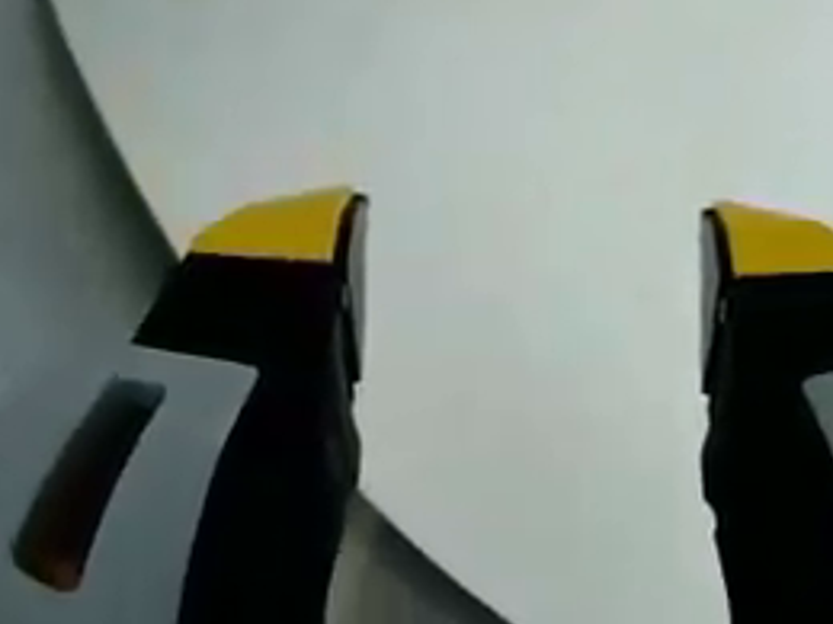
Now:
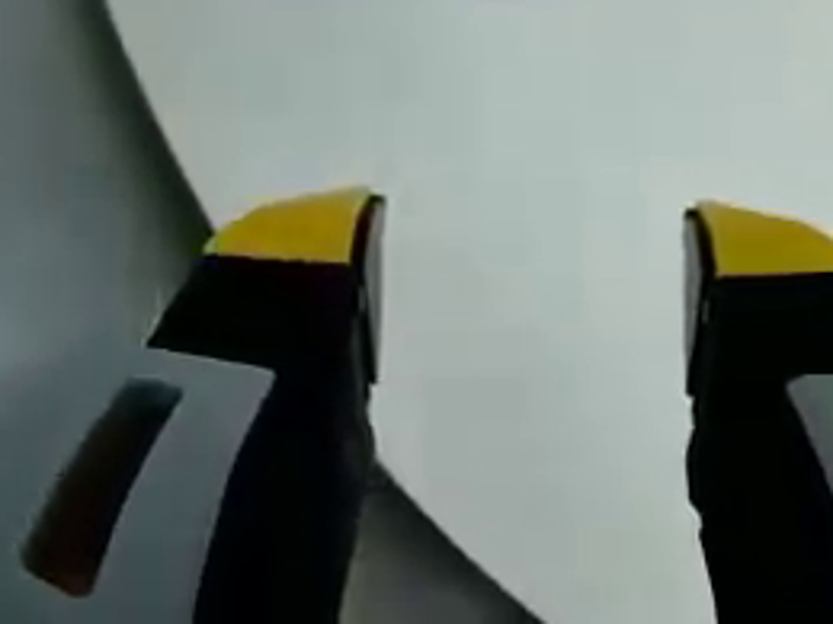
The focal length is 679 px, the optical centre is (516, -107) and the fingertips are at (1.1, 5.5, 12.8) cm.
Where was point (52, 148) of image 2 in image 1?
[38, 219]
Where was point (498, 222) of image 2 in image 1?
[481, 249]
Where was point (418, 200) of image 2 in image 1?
[397, 225]
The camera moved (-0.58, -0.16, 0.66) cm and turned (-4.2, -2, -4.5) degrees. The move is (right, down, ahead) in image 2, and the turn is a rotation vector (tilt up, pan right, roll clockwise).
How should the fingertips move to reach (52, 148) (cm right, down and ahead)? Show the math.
In image 1: (38, 219)
Lens distortion: too large to triangulate
Depth by eye ≈ 15.4 cm
Right of the camera ≈ -13.5 cm
Down from the camera ≈ 7.5 cm
Offset = (right, down, depth) - fingertips = (-13.5, 7.5, 15.4) - (1.1, 5.5, 12.8) = (-14.6, 2.0, 2.6) cm
Is that point where the fingertips would close? no
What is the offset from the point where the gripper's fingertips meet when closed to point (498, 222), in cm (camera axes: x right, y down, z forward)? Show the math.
In image 1: (481, 249)
Lens distortion: too large to triangulate
Depth by eye ≈ 16.8 cm
Right of the camera ≈ -0.5 cm
Down from the camera ≈ 8.9 cm
Offset = (right, down, depth) - fingertips = (-0.5, 8.9, 16.8) - (1.1, 5.5, 12.8) = (-1.6, 3.4, 4.0) cm
Is that point where the fingertips would close? no
